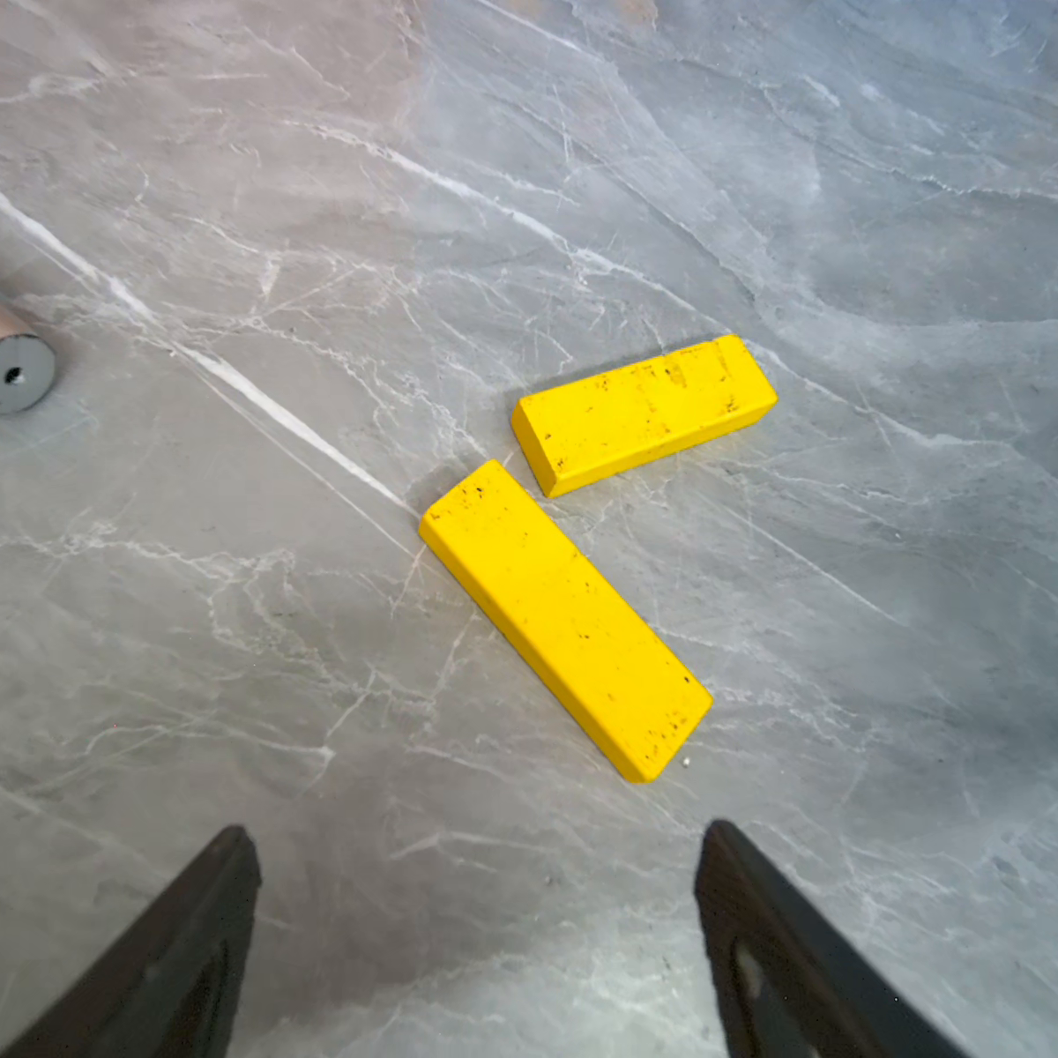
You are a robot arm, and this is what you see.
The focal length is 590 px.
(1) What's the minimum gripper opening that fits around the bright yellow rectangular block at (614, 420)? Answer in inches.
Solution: That'd be about 1.2 inches.
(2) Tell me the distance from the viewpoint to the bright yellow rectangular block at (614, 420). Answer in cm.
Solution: I'd estimate 19.3 centimetres.
